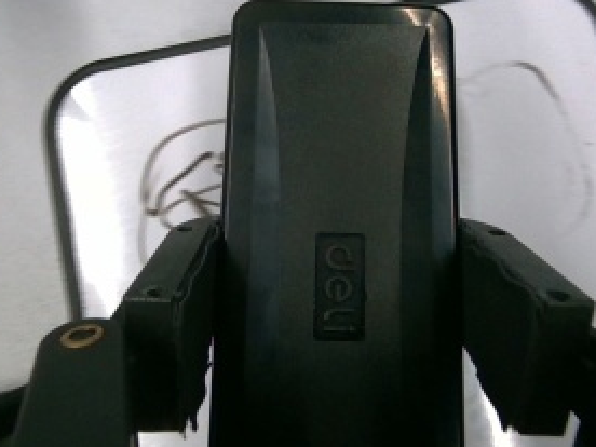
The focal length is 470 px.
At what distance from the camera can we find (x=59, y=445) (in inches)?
1.70

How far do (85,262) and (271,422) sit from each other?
0.071 m

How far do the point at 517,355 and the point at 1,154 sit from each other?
135 millimetres

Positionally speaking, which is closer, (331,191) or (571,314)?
(571,314)

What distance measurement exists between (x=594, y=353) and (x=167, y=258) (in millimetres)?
64

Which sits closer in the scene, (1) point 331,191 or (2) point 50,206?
(1) point 331,191

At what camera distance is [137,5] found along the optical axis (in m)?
0.137

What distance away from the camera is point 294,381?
8.0cm

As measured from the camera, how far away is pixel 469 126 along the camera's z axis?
0.132 metres

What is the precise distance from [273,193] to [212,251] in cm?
1.5

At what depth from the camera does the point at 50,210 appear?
0.126 metres

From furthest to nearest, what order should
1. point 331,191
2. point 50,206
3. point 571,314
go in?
point 50,206 > point 331,191 > point 571,314

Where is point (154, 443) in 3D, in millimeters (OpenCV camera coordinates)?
(-33, 50, 106)

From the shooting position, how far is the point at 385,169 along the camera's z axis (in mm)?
85

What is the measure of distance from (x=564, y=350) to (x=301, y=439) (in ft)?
0.140

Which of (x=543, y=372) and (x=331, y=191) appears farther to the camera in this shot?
(x=331, y=191)

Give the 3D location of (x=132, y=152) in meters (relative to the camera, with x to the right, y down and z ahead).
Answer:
(-0.045, -0.020, 0.127)

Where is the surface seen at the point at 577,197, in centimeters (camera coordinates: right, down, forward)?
(7.7, -0.7, 13.1)

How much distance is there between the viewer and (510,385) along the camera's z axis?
6.8cm

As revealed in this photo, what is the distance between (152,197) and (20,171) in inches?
1.52

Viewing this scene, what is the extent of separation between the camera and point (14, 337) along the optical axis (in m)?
0.121

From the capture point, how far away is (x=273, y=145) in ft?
0.280

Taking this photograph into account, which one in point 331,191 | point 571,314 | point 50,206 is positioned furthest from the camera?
point 50,206
